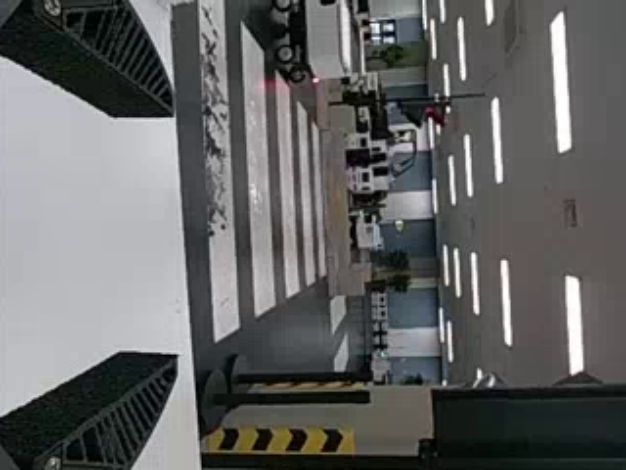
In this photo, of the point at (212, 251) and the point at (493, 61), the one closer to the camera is the point at (212, 251).
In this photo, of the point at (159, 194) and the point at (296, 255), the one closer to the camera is the point at (159, 194).
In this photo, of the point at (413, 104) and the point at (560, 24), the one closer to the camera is the point at (560, 24).
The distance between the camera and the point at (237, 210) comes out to 2.98 m.
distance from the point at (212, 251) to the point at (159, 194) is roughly 2.00 m
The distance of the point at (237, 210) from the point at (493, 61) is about 5.21 m.
